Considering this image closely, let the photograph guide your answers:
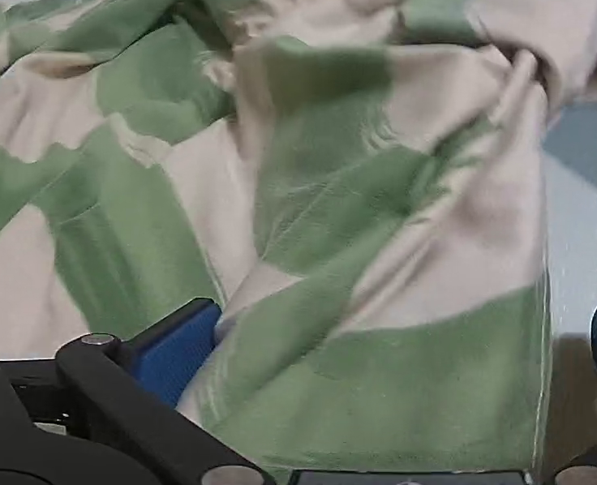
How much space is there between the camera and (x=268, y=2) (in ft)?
0.862

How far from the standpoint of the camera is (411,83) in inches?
10.49

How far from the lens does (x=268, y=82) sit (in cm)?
30.7

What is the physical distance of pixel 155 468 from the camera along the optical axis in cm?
7.4

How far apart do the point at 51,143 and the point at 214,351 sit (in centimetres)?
14.6

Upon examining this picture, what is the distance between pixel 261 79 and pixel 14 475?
0.271 metres

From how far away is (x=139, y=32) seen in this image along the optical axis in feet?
0.979

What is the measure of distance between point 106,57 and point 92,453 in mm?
261

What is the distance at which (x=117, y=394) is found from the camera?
88 mm

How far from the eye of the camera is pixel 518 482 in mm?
63

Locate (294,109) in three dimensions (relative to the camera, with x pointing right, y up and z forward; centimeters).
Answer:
(-0.3, 6.6, 29.8)

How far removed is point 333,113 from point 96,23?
138 millimetres

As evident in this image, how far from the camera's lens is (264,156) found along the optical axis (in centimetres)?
28.9

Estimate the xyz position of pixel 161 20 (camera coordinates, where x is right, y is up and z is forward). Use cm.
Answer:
(-7.8, 11.6, 30.6)

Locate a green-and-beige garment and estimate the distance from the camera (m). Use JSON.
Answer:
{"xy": [274, 111], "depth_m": 0.304}
